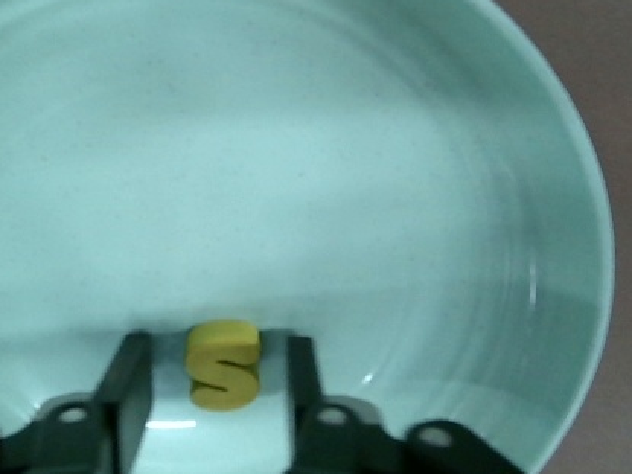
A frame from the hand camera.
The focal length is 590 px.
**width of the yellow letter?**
1.8 cm

